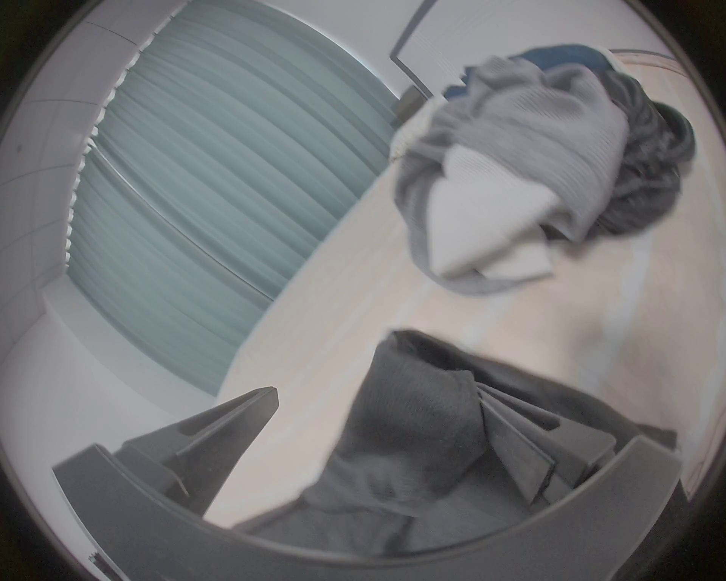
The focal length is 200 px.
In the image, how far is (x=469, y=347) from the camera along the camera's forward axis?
11.4cm

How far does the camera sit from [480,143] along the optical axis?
86 mm

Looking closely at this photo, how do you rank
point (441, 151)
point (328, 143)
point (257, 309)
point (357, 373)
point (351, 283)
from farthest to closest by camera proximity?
1. point (257, 309)
2. point (328, 143)
3. point (351, 283)
4. point (357, 373)
5. point (441, 151)

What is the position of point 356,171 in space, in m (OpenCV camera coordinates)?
(-0.041, -0.783, 1.168)

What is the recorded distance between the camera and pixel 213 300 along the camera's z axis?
1340 mm

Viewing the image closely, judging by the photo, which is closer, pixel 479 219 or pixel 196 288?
pixel 479 219

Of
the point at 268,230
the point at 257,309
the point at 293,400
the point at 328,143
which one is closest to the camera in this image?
the point at 293,400

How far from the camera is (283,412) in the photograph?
0.243 m

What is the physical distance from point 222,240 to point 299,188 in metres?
0.658

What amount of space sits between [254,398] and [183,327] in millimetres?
2065

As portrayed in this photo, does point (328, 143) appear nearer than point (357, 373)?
No

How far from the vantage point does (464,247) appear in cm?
10.8

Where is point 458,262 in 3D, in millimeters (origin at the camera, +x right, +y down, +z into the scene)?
(61, -18, 116)

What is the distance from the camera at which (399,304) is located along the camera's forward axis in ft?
0.645

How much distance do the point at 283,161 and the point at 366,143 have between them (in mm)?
548

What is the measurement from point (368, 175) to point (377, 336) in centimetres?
129.0

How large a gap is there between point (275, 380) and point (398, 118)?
153.0 centimetres

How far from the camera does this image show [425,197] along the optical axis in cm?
15.1

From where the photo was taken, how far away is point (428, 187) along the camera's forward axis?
0.496 feet

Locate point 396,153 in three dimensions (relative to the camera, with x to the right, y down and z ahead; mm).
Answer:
(162, -649, 801)

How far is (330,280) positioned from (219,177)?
1.244 metres

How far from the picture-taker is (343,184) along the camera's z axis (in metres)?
1.187

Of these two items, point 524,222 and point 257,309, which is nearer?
point 524,222
